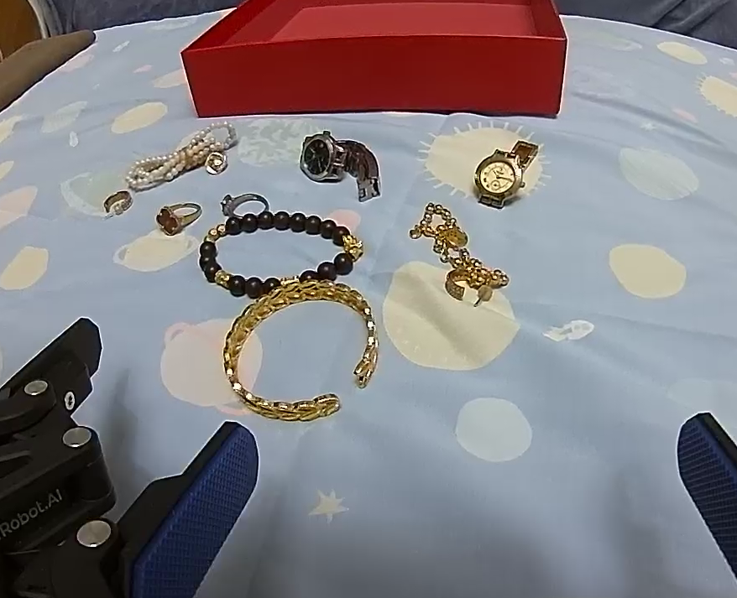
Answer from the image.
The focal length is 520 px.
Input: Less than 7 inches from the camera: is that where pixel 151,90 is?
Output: Nope.
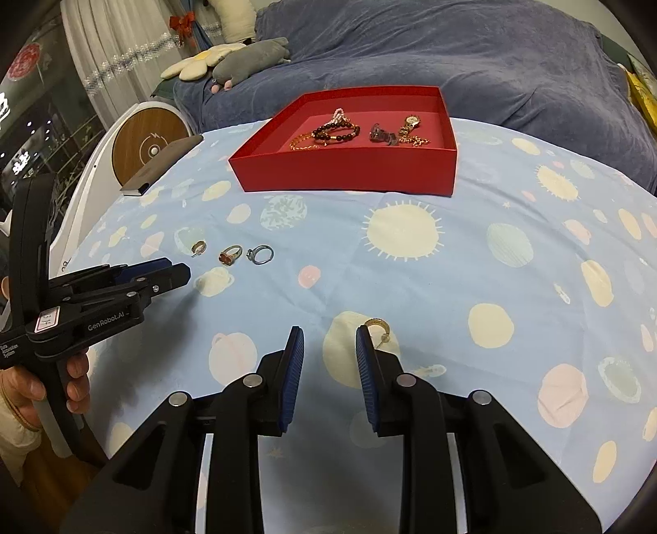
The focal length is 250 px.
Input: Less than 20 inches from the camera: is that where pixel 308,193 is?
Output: Yep.
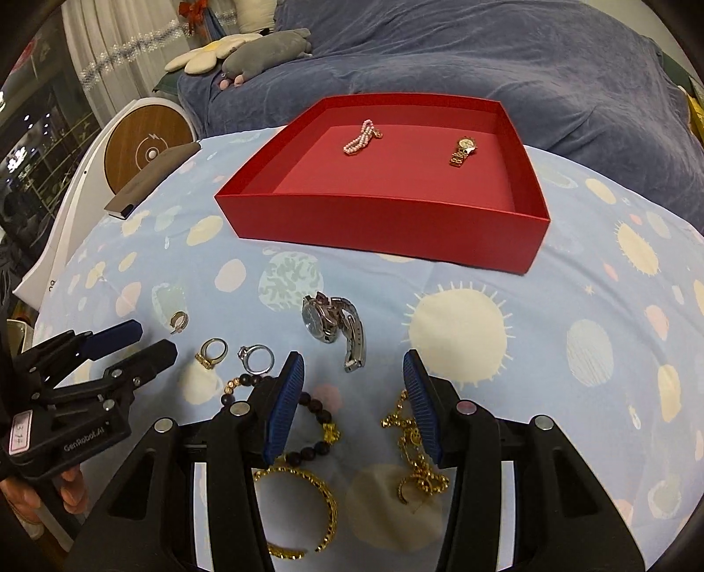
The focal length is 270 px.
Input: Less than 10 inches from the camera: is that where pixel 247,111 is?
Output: Nope.
